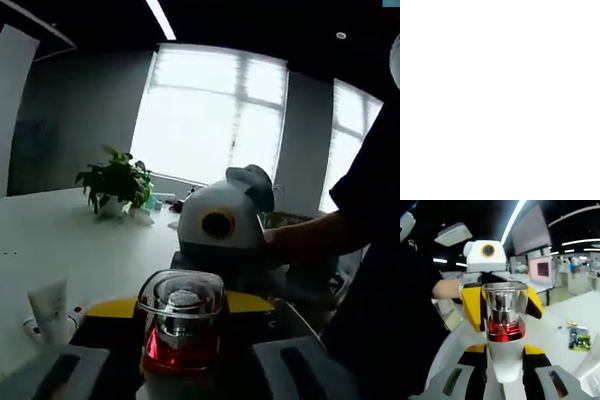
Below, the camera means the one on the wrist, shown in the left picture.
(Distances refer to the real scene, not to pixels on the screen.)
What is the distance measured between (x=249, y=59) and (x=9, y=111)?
3228mm

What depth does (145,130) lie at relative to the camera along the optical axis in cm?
253.6

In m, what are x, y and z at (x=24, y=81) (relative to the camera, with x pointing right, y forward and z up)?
(-2.367, 1.878, 1.673)

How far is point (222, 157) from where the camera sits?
2464 mm

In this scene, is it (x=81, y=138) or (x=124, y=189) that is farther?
(x=81, y=138)

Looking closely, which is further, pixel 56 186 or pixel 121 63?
pixel 56 186

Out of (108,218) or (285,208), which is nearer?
(108,218)

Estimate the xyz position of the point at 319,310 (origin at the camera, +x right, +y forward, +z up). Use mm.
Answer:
(995, 1370, -875)

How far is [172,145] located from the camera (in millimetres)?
2521

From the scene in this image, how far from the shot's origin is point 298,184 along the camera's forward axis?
2.325 metres

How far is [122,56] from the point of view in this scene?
238.4 cm

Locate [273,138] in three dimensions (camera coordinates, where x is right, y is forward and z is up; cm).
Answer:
(88.2, 235.3, 70.9)

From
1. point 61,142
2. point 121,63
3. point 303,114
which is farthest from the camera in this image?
point 61,142

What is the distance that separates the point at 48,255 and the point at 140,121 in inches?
91.66

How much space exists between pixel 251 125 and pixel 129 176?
5.992 ft

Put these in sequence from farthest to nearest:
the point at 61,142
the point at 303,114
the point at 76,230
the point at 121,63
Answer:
the point at 61,142 → the point at 121,63 → the point at 303,114 → the point at 76,230

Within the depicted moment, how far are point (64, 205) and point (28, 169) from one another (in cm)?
275.2

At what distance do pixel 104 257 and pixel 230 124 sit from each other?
2170 mm

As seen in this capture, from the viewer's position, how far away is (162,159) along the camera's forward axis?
2556 millimetres

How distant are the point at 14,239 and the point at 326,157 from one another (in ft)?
9.326

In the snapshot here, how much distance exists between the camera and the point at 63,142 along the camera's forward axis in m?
2.608

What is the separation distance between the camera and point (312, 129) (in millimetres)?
2219

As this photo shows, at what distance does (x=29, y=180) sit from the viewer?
8.951 feet
